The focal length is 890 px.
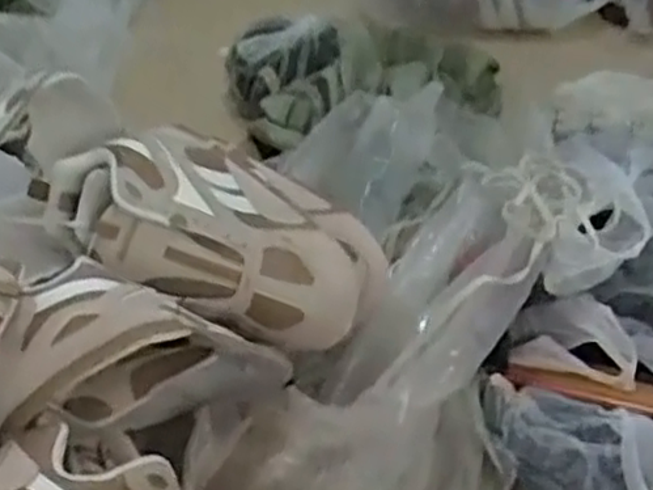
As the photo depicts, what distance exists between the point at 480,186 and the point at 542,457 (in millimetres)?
275

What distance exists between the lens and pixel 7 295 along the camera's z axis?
0.570 m

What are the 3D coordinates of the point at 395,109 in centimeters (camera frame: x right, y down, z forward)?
(8.3, -16.2, 105.6)

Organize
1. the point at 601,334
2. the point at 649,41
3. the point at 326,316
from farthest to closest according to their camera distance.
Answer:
the point at 649,41 > the point at 601,334 > the point at 326,316

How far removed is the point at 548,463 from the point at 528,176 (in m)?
0.280

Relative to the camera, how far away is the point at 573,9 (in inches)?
62.40

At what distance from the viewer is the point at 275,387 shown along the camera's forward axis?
757mm

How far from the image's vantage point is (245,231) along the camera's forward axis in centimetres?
72.6

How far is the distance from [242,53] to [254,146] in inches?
7.34

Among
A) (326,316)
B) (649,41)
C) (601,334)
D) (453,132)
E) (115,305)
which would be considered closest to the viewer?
(115,305)

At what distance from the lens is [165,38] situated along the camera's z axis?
1.628m

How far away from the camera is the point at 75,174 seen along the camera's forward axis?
0.729 metres

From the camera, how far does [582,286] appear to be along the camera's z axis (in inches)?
32.71

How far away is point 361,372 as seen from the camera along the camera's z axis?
2.497ft

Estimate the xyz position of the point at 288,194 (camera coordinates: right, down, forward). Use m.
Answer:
(-0.033, -0.043, 0.767)

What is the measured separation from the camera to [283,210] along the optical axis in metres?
0.747

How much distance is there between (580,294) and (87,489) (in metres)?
0.497

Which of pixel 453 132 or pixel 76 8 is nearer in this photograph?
pixel 453 132

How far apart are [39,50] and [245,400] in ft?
2.789

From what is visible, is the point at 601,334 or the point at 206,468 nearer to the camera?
the point at 206,468

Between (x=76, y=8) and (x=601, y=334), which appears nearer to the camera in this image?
(x=601, y=334)

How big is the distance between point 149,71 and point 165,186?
100.8cm

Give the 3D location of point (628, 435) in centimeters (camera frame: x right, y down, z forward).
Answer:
(26.0, 16.4, 75.3)
